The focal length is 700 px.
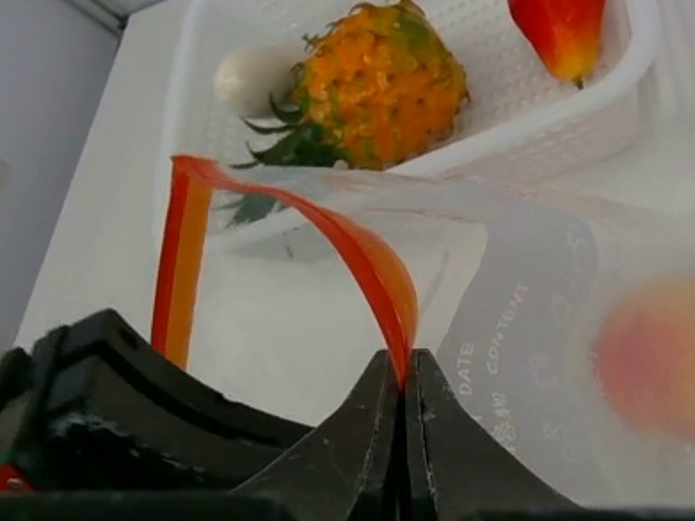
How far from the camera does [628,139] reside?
0.39 metres

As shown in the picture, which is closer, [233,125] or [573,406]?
[573,406]

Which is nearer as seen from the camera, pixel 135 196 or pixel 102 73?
pixel 135 196

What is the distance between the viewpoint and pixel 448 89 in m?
0.44

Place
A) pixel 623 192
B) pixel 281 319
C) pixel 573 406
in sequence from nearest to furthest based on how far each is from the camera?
pixel 573 406, pixel 623 192, pixel 281 319

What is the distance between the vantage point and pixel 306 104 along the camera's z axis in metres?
0.45

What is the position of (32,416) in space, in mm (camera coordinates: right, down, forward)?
(-64, 32, 150)

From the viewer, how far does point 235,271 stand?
587 millimetres

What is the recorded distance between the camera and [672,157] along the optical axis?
38.3 centimetres

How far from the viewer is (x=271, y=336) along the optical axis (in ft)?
1.74

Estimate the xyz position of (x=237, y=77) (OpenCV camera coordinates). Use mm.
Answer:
(-71, -120, 469)

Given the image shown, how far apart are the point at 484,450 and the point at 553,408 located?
29.0 cm

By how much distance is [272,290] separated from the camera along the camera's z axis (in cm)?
54.9

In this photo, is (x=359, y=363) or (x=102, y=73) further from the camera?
(x=102, y=73)

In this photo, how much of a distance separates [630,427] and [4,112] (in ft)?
2.59

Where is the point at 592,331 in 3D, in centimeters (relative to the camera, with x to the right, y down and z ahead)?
(13.4, 3.9, 36.9)

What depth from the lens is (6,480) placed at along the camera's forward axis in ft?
0.46

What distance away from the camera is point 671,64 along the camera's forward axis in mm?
405

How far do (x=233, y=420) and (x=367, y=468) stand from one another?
0.11 metres

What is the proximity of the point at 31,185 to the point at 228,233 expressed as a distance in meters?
0.53

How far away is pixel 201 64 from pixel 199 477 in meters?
0.45

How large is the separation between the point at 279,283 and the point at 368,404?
0.44m

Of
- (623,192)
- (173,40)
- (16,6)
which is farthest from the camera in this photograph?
(16,6)
